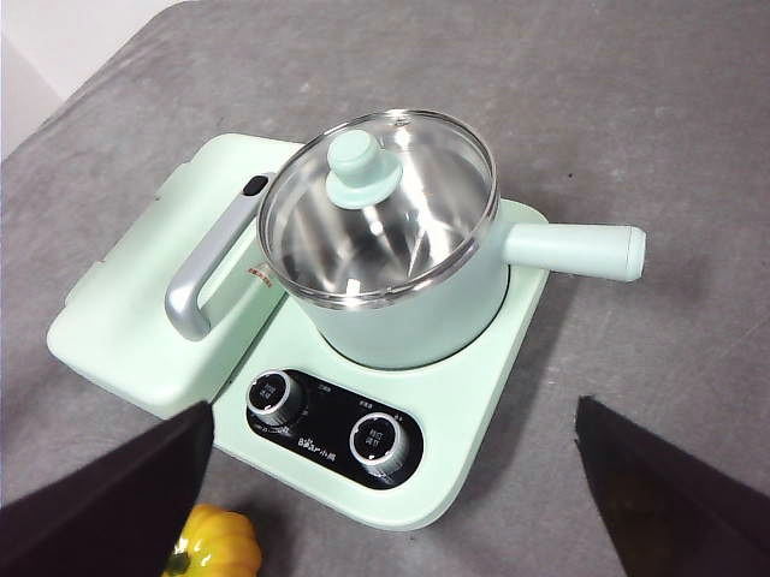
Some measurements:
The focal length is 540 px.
If someone named the wrong side of the lid for the yellow pumpkin from the camera's view, which side would a correction say: right or left?
left
In the camera's image, would moving the yellow pumpkin straight to the left head it toward the lid?
no
